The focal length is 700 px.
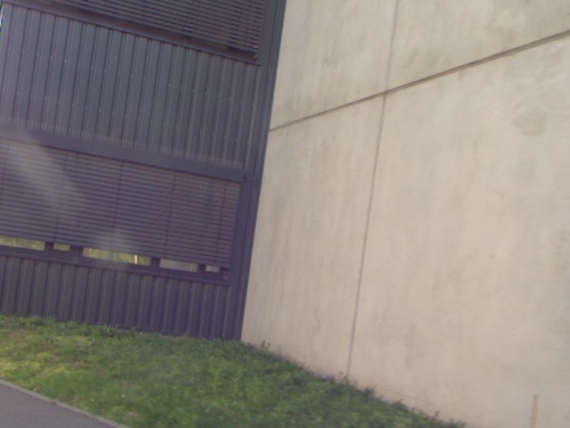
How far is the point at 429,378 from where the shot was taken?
723 centimetres

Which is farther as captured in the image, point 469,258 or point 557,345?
point 469,258

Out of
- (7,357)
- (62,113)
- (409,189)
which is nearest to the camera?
(7,357)

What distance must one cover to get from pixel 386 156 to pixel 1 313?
593 cm

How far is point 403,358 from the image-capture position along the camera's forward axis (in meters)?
7.66

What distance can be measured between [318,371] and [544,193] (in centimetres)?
398

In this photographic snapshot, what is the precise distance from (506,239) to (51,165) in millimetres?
6641

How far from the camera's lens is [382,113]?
885 centimetres

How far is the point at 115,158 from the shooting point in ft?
34.9

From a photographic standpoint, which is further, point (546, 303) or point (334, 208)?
point (334, 208)

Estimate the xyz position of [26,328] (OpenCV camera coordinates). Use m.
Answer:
(-3.47, 1.47, 9.07)

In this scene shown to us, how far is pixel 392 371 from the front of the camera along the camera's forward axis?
7.80 meters

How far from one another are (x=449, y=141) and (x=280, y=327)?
159 inches

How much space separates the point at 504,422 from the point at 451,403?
0.70 m

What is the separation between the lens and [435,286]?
739 centimetres

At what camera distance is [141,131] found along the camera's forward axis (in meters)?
11.0

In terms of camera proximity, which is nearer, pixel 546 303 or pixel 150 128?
pixel 546 303

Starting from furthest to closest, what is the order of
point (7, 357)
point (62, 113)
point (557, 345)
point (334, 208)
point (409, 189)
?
point (62, 113) > point (334, 208) > point (409, 189) > point (7, 357) > point (557, 345)

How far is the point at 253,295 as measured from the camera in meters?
11.4

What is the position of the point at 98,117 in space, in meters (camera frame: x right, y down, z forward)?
(-2.87, -1.44, 10.70)

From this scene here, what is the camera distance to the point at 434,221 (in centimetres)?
760

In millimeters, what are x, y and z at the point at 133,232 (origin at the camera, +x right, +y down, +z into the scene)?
(-2363, 278, 10789)

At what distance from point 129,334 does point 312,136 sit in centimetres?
382
